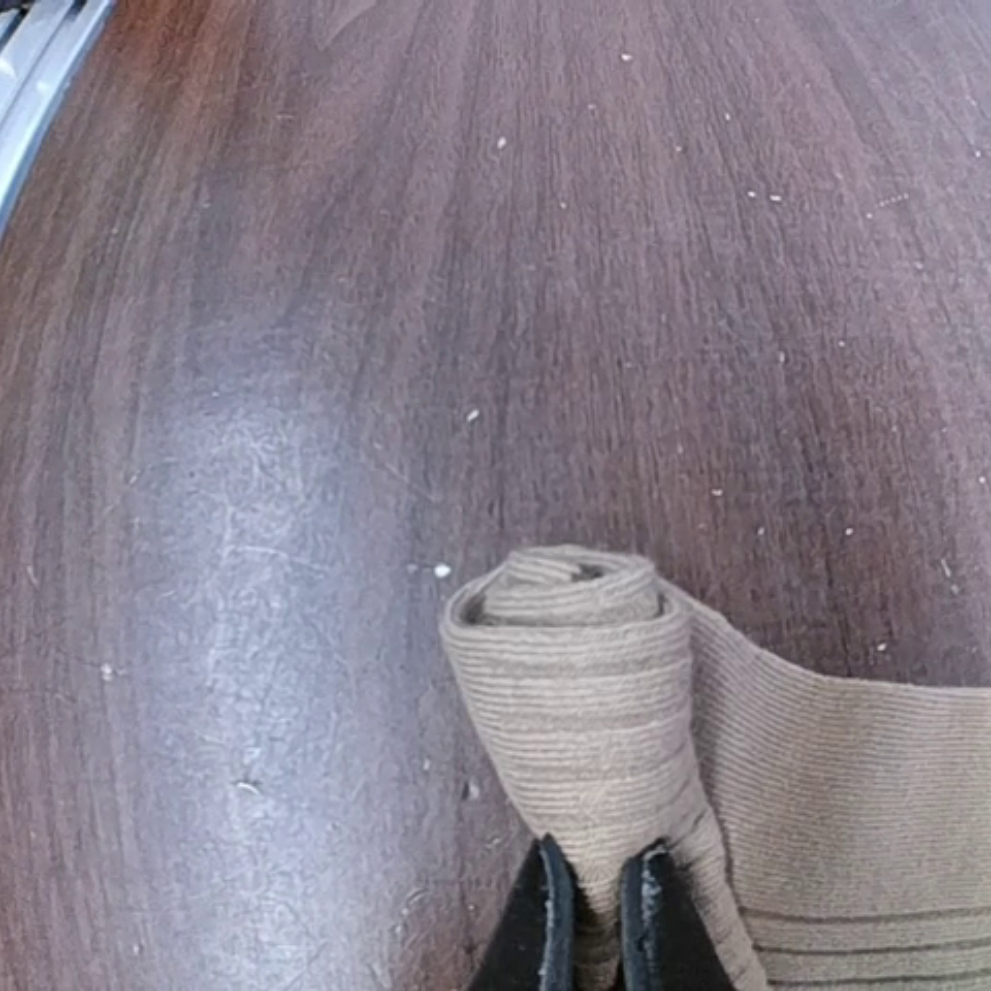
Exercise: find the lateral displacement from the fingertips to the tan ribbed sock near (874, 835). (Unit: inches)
Right by 1.9 in

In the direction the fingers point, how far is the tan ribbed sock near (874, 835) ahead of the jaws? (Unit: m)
Roughly 0.010 m

